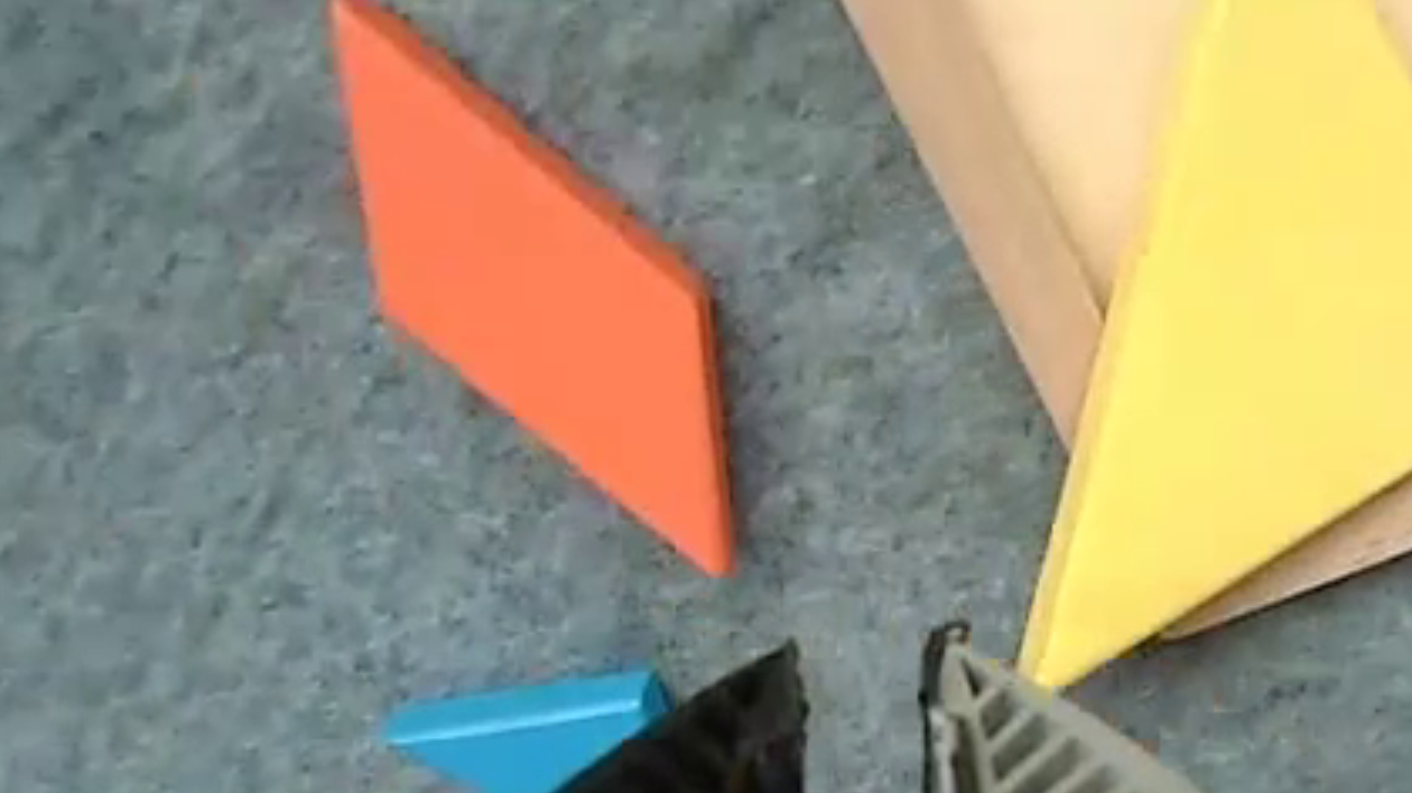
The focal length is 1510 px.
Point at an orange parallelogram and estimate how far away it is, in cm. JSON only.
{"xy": [539, 283], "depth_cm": 16.3}
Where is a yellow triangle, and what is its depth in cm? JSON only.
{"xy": [1296, 307], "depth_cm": 15.8}
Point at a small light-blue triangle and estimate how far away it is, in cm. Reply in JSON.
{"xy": [529, 734], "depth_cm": 18.5}
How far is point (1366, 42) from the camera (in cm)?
15.3
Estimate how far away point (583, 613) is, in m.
0.189
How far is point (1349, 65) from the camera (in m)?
0.153
